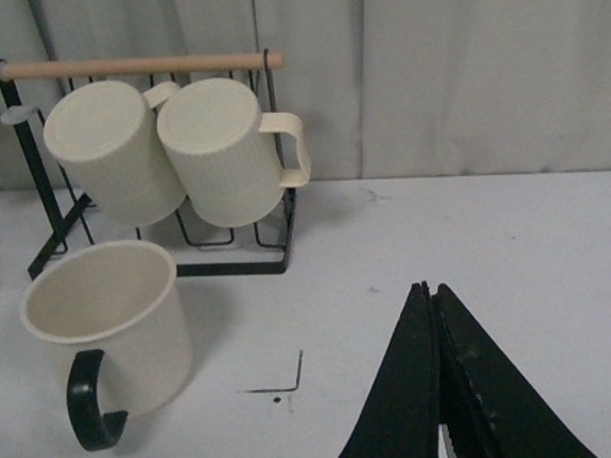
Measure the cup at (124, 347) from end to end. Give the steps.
Real size ≈ 11.6 cm
Endpoints: (79, 252), (153, 409)
Size in pixels = √((153 − 79)² + (409 − 252)²) = 174 px
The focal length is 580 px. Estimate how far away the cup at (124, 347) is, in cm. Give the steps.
Distance from the camera = focal length × real size / size in pixels = 580 × 11.6 / 174 = 38.7 cm
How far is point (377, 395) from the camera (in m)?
0.07
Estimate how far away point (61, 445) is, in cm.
36.4
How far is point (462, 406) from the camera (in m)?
0.08
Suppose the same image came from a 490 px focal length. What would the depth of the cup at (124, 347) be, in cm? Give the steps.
Distance from the camera = focal length × real size / size in pixels = 490 × 11.6 / 174 = 32.7 cm
